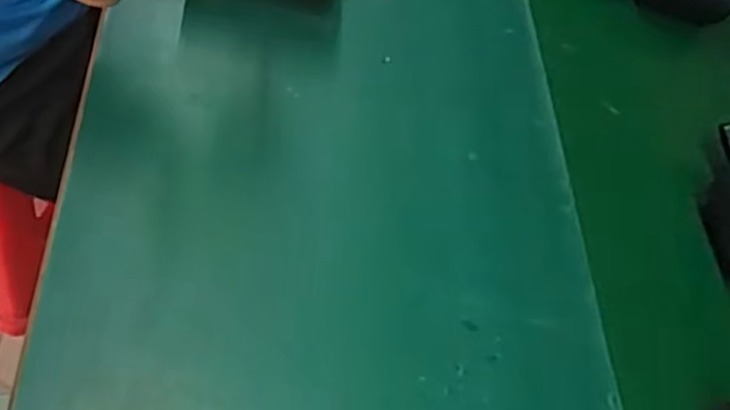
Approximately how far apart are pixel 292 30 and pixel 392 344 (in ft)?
0.814

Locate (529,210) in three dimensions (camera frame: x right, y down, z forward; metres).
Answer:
(0.107, 0.000, 0.563)

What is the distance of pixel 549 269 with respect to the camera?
54.7 centimetres

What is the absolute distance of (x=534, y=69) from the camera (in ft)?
2.105

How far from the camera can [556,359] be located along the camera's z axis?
51.4 centimetres

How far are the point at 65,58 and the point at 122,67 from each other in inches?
7.62

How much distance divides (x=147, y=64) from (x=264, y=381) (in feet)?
0.775

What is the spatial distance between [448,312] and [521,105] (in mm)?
192

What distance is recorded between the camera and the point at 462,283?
0.514 metres

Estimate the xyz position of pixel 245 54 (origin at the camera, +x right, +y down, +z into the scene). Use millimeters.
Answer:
(-89, -113, 550)

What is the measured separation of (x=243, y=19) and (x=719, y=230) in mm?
365

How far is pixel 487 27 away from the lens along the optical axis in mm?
642

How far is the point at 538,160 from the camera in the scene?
1.929 ft

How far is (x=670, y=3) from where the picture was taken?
2.396ft

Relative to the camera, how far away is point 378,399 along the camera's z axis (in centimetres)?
45.6

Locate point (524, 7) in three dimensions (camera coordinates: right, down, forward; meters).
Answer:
(0.132, -0.171, 0.673)

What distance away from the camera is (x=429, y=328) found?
0.490 m
